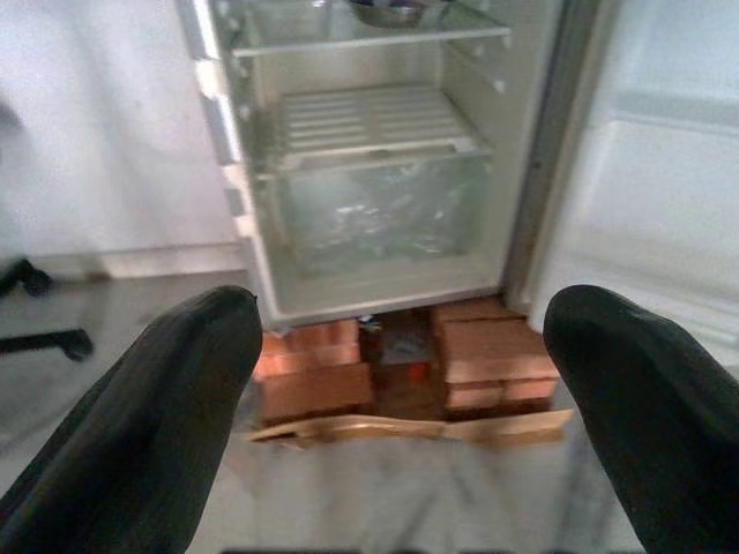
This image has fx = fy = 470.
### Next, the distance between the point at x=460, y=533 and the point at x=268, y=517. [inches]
About 12.5 inches.

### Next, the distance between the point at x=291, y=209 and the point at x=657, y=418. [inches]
About 29.2 inches.

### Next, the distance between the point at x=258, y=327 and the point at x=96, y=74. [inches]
About 39.9 inches.

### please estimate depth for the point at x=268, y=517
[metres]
Approximately 0.779 metres.

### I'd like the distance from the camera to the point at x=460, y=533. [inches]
29.8 inches.

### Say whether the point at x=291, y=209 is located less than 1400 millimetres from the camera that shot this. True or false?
True.

